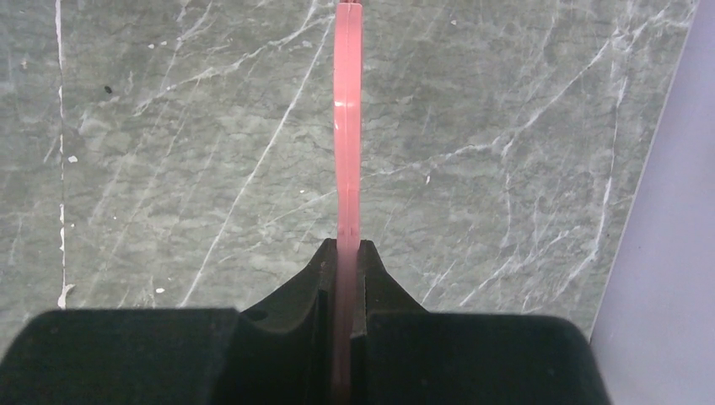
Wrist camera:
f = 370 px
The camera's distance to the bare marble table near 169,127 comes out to 328 mm.
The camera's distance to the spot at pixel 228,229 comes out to 358 mm.
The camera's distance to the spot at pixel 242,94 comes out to 332 mm.
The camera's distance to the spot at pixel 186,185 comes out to 342 mm.
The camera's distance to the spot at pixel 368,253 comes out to 121 mm.
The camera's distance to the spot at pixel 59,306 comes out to 348 mm.
